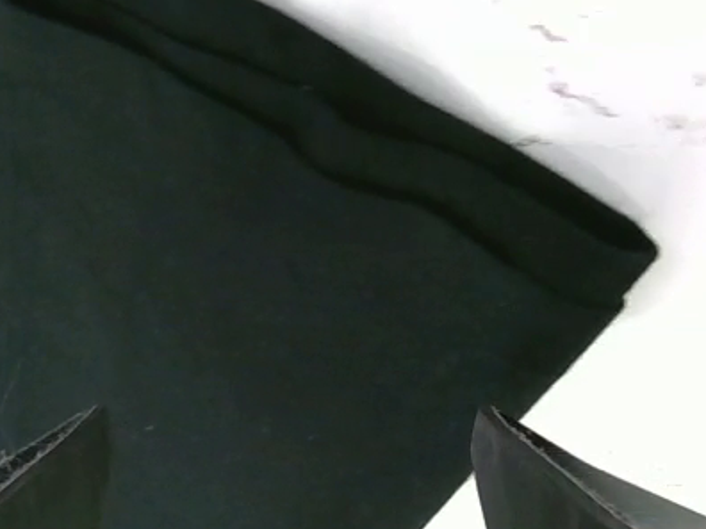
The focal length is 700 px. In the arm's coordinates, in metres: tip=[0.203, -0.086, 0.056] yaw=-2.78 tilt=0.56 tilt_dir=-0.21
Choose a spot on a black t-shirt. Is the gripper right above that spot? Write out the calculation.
Black t-shirt: pixel (50, 177)
Going straight down, the gripper lands at: (373, 323)
Offset right in the picture ~ -0.106 m
Offset up in the picture ~ 0.023 m
Picture right, in the arm's axes = (cos(yaw), sin(yaw)) = (cos(-2.78), sin(-2.78)) = (-0.935, -0.354)
Picture up, in the arm's axes = (-sin(yaw), cos(yaw)) = (0.354, -0.935)
Move = offset right * picture right + offset up * picture up = -0.106 * (-0.935, -0.354) + 0.023 * (0.354, -0.935) = (0.107, 0.016) m
Target = tip + move = (0.203, -0.086) + (0.107, 0.016) = (0.310, -0.070) m
Distance to move = sqrt(0.107**2 + 0.016**2) = 0.108 m
Lined up (within 0.02 m)? 0.108 >= 0.02, so no
